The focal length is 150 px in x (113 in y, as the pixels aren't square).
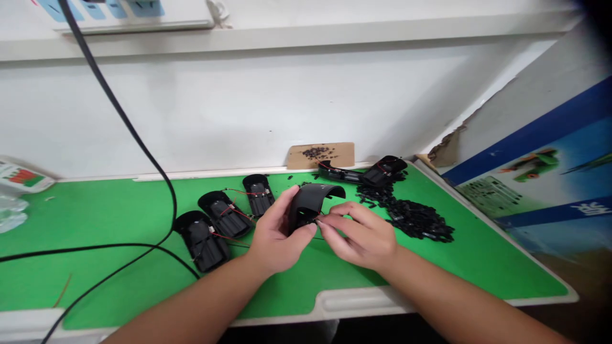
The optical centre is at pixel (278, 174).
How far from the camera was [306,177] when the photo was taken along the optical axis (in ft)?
1.37

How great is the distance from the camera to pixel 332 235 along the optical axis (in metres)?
0.19

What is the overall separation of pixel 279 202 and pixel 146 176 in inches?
17.99

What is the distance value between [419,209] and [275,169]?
0.35 meters

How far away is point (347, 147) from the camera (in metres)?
0.40

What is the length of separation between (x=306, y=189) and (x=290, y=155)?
0.801 ft

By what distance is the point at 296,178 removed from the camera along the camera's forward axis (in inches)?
16.43

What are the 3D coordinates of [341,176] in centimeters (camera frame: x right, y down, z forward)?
(16.8, 0.7, 41.3)

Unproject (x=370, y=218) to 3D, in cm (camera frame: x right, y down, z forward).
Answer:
(10.8, 7.0, 18.2)

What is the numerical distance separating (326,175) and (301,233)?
245 mm

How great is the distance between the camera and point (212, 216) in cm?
31.2

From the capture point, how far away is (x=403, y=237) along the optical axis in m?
0.29

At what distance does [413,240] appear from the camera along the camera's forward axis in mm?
282

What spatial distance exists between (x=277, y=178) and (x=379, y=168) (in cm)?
26.9

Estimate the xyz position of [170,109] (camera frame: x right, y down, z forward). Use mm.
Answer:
(-212, -166, 301)

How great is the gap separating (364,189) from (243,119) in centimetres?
35.4

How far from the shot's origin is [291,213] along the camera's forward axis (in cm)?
19.2

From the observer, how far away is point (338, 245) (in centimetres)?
19.1
